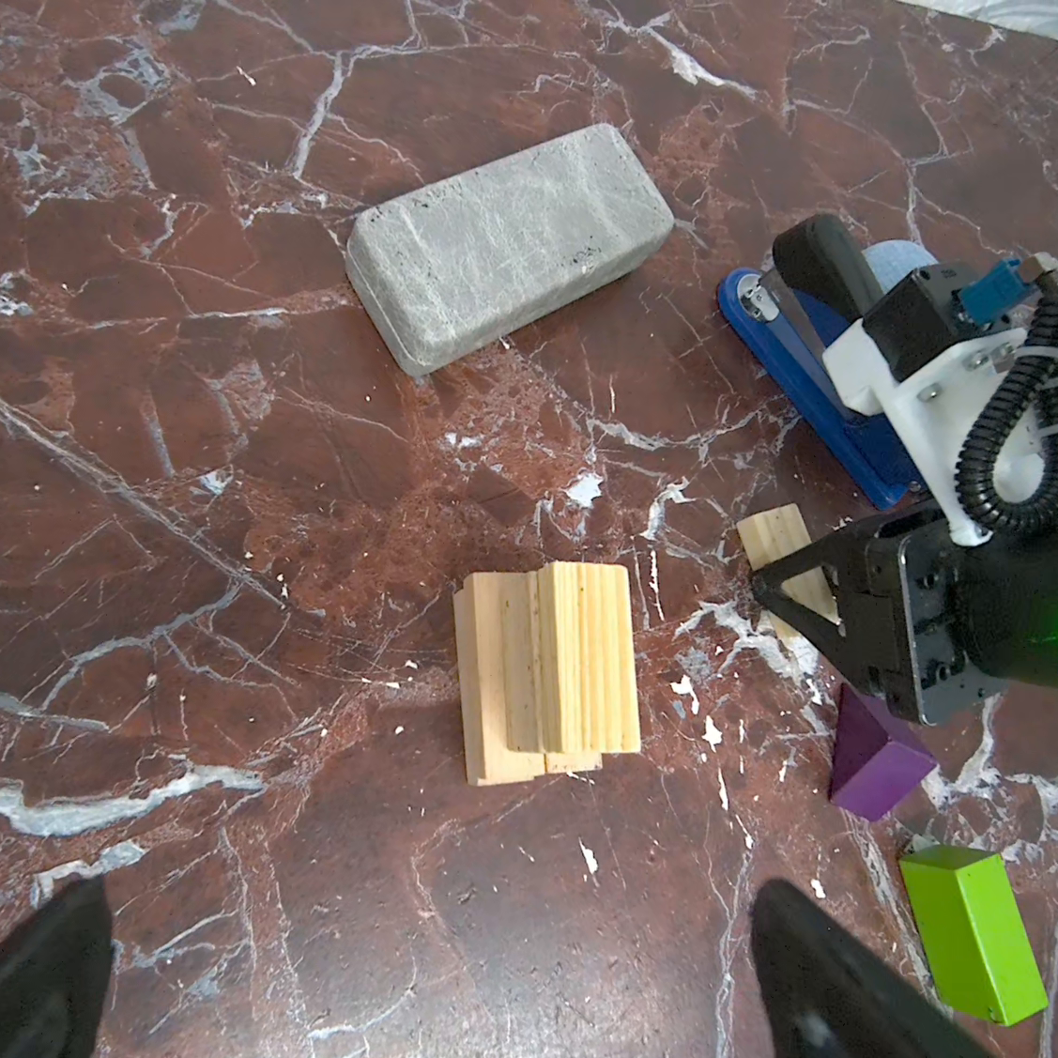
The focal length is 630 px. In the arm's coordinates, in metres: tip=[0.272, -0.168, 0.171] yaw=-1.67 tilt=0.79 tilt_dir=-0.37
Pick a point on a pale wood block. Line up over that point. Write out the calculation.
Pale wood block: pixel (494, 764)
Spot straight below the gripper: (317, 827)
Offset right in the image ≈ 0.062 m
Offset up in the image ≈ 0.021 m
Image right, in the arm's axes = (cos(yaw), sin(yaw)) = (cos(-1.67), sin(-1.67)) = (-0.099, -0.995)
Image up, in the arm's axes = (-sin(yaw), cos(yaw)) = (0.995, -0.099)
Move = offset right · image right + offset up · image up = 0.062 · (-0.099, -0.995) + 0.021 · (0.995, -0.099) = (0.015, -0.064) m
Target = tip + move = (0.272, -0.168) + (0.015, -0.064) = (0.287, -0.232) m
Distance to move = √(0.015² + (-0.064)²) = 0.066 m
Lined up before the move (within 0.02 m)? 0.066 ≥ 0.02, so no
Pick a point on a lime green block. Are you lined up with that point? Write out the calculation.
Lime green block: pixel (963, 901)
Spot straight below the gripper: (317, 827)
Offset right in the image ≈ 0.284 m
Offset up in the image ≈ -0.035 m
Image right, in the arm's axes = (cos(yaw), sin(yaw)) = (cos(-1.67), sin(-1.67)) = (-0.099, -0.995)
Image up, in the arm's axes = (-sin(yaw), cos(yaw)) = (0.995, -0.099)
Move = offset right · image right + offset up · image up = 0.284 · (-0.099, -0.995) + (-0.035) · (0.995, -0.099) = (-0.063, -0.279) m
Target = tip + move = (0.272, -0.168) + (-0.063, -0.279) = (0.209, -0.447) m
Distance to move = √((-0.063)² + (-0.279)²) = 0.286 m
Lined up (within 0.02 m)? 0.286 ≥ 0.02, so no
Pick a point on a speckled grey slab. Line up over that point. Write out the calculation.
Speckled grey slab: pixel (513, 237)
Spot straight below the gripper: (317, 827)
Offset right in the image ≈ 0.073 m
Offset up in the image ≈ 0.241 m
Image right, in the arm's axes = (cos(yaw), sin(yaw)) = (cos(-1.67), sin(-1.67)) = (-0.099, -0.995)
Image up, in the arm's axes = (-sin(yaw), cos(yaw)) = (0.995, -0.099)
Move = offset right · image right + offset up · image up = 0.073 · (-0.099, -0.995) + 0.241 · (0.995, -0.099) = (0.233, -0.096) m
Target = tip + move = (0.272, -0.168) + (0.233, -0.096) = (0.505, -0.264) m
Distance to move = √(0.233² + (-0.096)²) = 0.252 m
Lined up before the move (within 0.02 m)? 0.252 ≥ 0.02, so no
